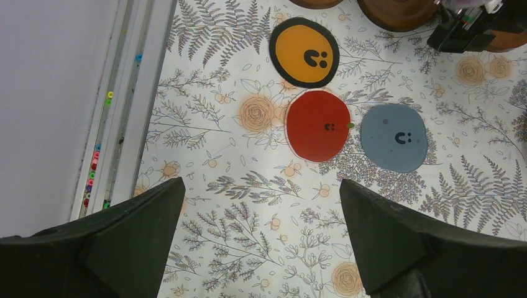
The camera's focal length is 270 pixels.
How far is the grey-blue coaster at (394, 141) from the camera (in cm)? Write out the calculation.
Physical span ≈ 8.1 cm
Opposite edges: (394, 104), (394, 171)
Span in the image = 171 − 104 = 67 px
Depth = focal length × physical span / span in the image = 270 × 8.1 / 67 = 32.6 cm
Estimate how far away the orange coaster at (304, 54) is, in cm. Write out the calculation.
Physical span ≈ 8.7 cm
Opposite edges: (270, 42), (338, 64)
Span in the image = √((338 − 270)² + (64 − 42)²) = 71 px
Depth = focal length × physical span / span in the image = 270 × 8.7 / 71 = 33.1 cm
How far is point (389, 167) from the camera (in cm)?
32.2
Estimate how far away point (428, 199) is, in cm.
32.3
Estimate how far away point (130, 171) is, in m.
0.312
